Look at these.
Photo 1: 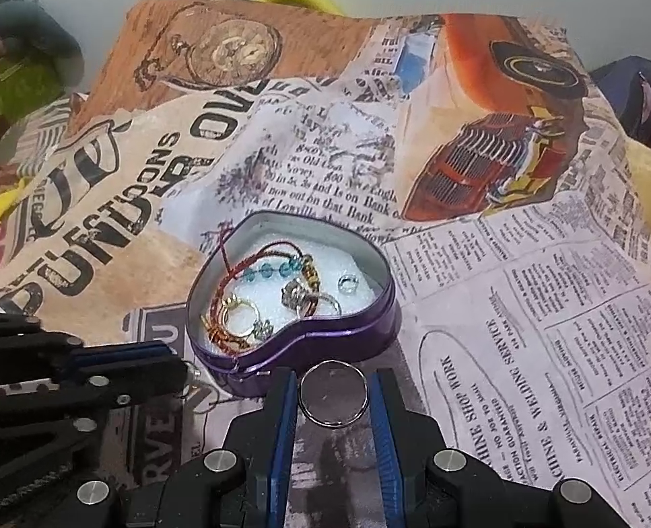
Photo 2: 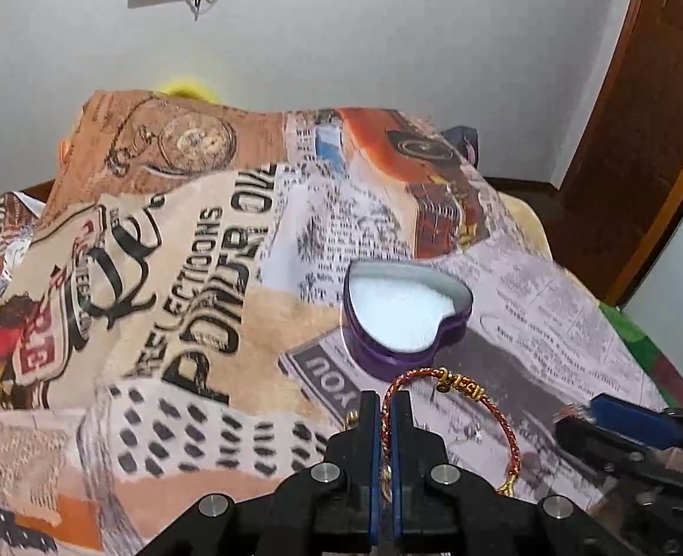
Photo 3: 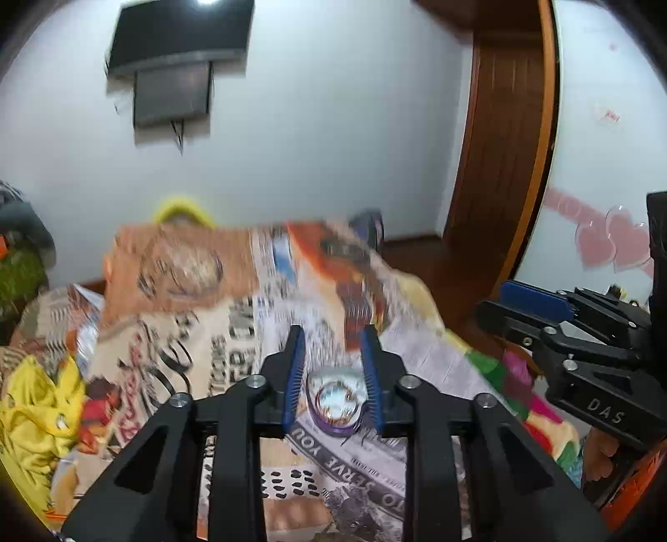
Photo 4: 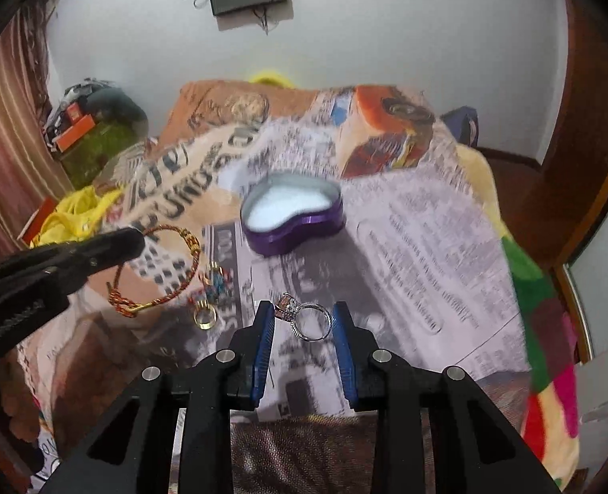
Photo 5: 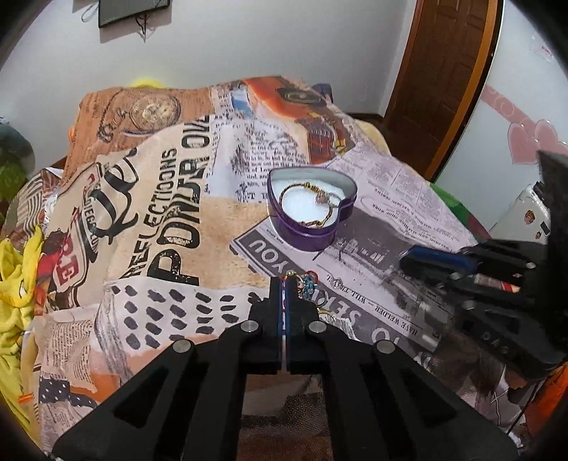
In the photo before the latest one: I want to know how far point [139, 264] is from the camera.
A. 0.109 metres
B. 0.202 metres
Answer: B
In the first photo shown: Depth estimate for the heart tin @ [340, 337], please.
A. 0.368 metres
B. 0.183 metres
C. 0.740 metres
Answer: B
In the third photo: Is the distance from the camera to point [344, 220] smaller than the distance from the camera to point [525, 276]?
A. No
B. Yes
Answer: A
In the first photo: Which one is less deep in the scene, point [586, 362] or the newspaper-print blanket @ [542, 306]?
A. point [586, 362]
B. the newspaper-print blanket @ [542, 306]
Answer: A
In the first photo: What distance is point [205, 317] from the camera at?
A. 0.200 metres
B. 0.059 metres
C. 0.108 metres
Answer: A
